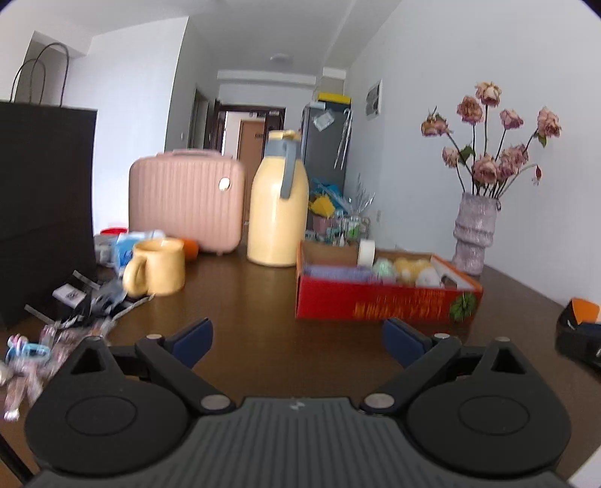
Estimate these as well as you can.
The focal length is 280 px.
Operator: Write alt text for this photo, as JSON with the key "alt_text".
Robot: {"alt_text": "A gripper in front of a dark table holding a pink case, a yellow jug, a red box of items and a vase of pink flowers"}
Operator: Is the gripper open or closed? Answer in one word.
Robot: Open
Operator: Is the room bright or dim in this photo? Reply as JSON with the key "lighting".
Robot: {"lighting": "bright"}
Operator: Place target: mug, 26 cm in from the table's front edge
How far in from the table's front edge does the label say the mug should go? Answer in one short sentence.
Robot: The label says the mug should go 26 cm in from the front edge.
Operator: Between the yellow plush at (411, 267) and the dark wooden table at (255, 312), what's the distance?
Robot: Roughly 35.0 cm
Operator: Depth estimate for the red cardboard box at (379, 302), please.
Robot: Roughly 40.9 cm
